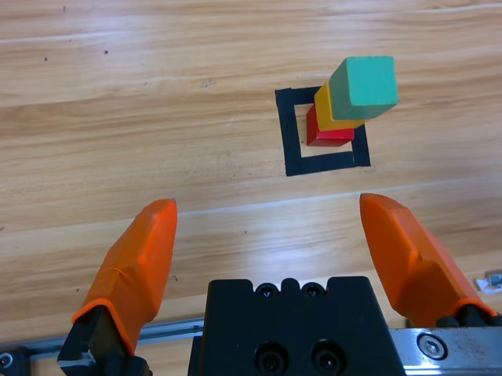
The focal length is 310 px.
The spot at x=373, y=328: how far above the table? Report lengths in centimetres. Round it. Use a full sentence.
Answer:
The spot at x=373, y=328 is 28 cm above the table.
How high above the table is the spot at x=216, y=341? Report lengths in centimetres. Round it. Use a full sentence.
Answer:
Measured up from the table, the spot at x=216, y=341 is at 28 cm.
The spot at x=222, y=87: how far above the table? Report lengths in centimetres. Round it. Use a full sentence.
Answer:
Measured up from the table, the spot at x=222, y=87 is at 0 cm.
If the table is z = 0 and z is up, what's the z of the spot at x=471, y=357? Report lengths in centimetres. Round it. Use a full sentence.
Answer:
Measured up from the table, the spot at x=471, y=357 is at 28 cm.
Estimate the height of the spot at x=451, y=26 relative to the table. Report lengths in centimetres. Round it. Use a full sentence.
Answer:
Relative to the table, the height of the spot at x=451, y=26 is 0 cm.
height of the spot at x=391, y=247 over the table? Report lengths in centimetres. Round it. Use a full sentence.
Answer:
The spot at x=391, y=247 is 24 cm above the table.
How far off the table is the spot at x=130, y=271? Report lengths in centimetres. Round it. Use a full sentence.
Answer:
Measured up from the table, the spot at x=130, y=271 is at 25 cm.
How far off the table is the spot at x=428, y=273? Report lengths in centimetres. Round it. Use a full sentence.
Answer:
Measured up from the table, the spot at x=428, y=273 is at 26 cm.
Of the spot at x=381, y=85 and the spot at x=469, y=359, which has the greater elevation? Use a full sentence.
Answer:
The one that's higher is the spot at x=469, y=359.
